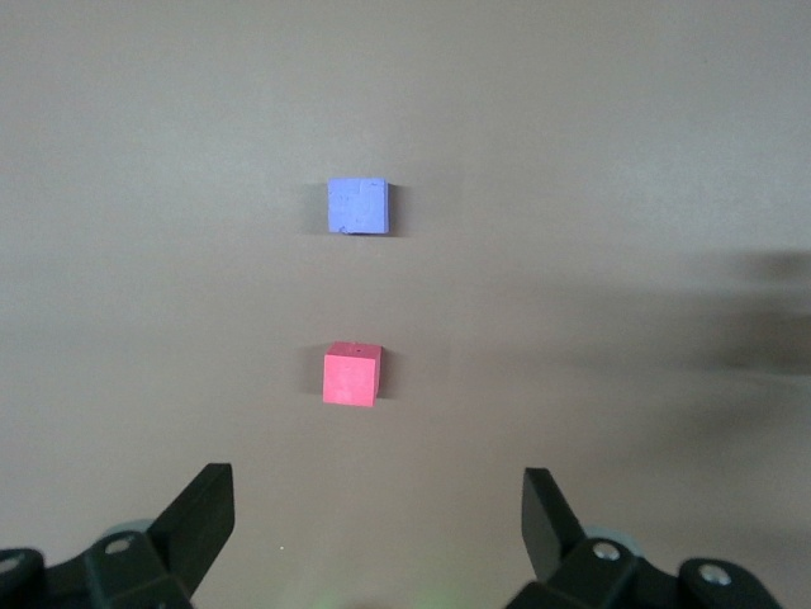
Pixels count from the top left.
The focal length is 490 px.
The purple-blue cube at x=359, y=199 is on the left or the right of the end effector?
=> Left.
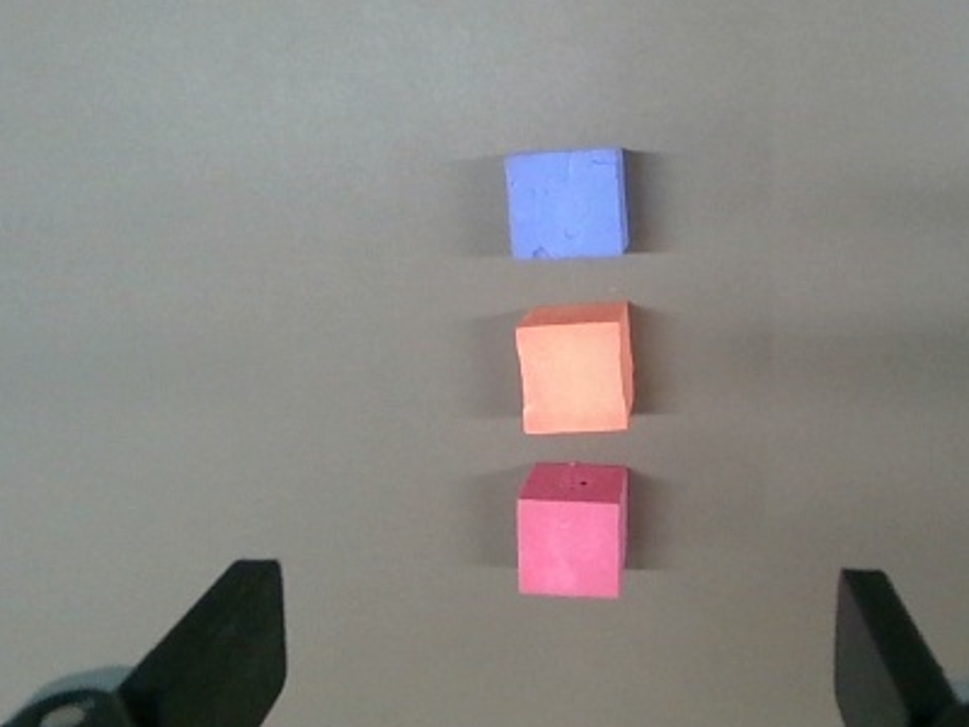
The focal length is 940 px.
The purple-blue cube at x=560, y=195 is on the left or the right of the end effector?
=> Left.
